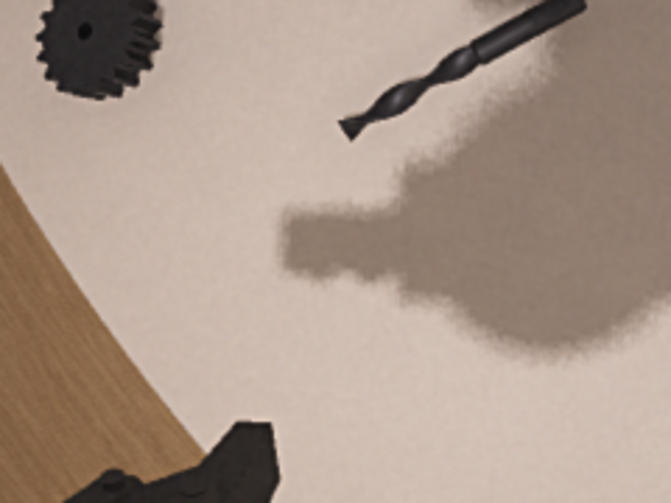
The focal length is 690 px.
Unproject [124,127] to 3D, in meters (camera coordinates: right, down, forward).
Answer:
(-0.078, -0.044, 0.242)

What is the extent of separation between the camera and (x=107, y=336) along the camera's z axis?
2.818 ft

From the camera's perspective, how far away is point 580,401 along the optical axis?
0.708 feet

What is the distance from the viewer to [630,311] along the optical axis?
0.686 ft

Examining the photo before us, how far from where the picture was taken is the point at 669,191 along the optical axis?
7.97 inches

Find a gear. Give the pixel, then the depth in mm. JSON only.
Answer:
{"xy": [99, 34], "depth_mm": 222}

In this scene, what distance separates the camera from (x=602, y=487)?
0.712 feet

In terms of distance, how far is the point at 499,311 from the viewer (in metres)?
0.219

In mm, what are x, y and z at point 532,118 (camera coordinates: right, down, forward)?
(62, -43, 210)

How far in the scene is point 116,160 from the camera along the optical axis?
0.244m

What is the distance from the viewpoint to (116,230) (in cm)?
24.7
